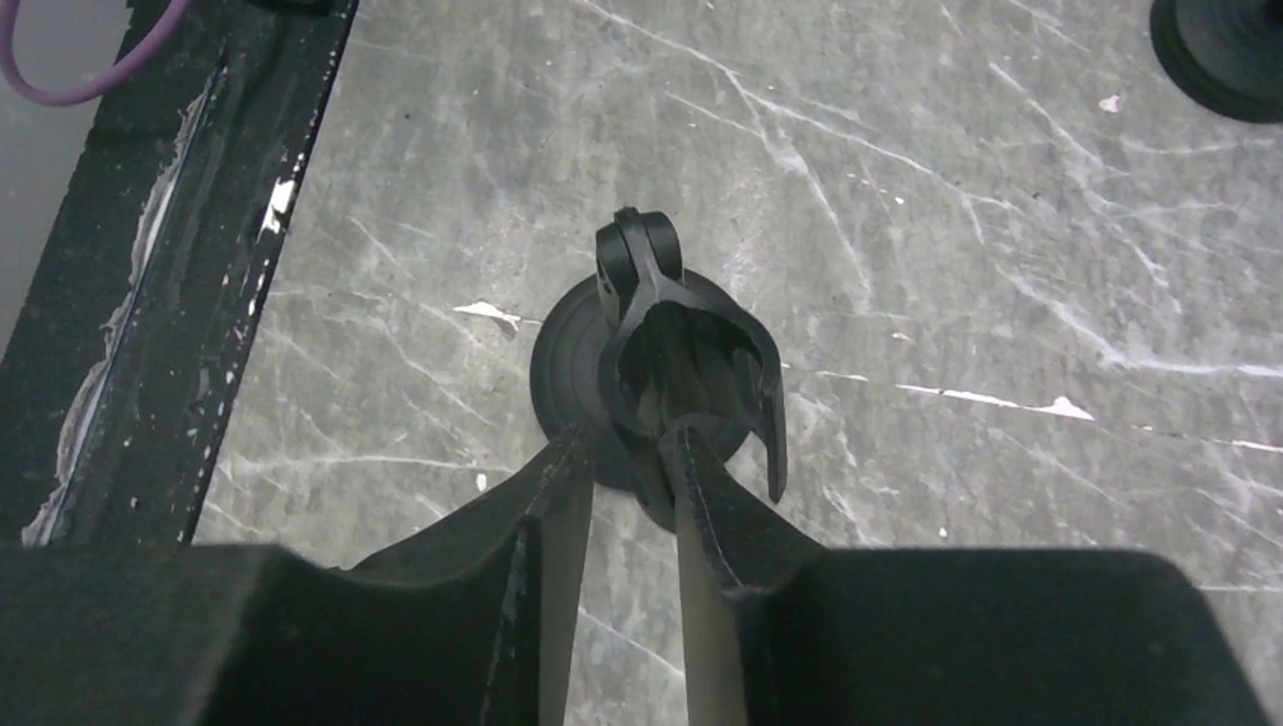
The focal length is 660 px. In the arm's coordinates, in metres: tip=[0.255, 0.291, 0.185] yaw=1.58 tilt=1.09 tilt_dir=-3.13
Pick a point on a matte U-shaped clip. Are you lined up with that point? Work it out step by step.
Matte U-shaped clip: at (687, 341)
Spot straight below the gripper: (644, 477)
Gap right in the picture ≈ 0.014 m
Gap up in the picture ≈ 0.028 m
Picture right, in the arm's axes = (cos(yaw), sin(yaw)) = (cos(1.58), sin(1.58)) = (-0.009, 1.000)
Picture up, in the arm's axes = (-sin(yaw), cos(yaw)) = (-1.000, -0.009)
Move = gap right · picture right + gap up · picture up = 0.014 · (-0.009, 1.000) + 0.028 · (-1.000, -0.009) = (-0.028, 0.014) m
New position = tip + move = (0.255, 0.291) + (-0.028, 0.014) = (0.227, 0.305) m
Distance to move = √((-0.028)² + 0.014²) = 0.031 m
Lined up (within 0.02 m)? 0.031 ≥ 0.02, so no
